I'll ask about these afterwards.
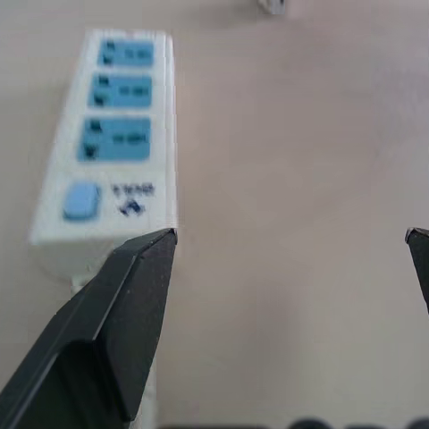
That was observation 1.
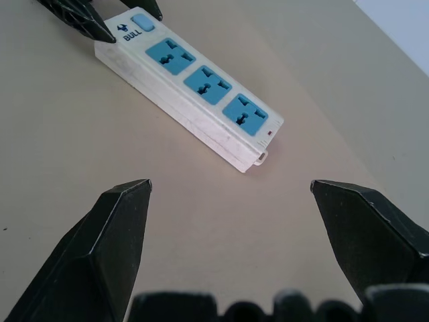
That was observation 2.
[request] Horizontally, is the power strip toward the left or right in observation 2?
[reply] left
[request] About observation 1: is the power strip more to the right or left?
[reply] left
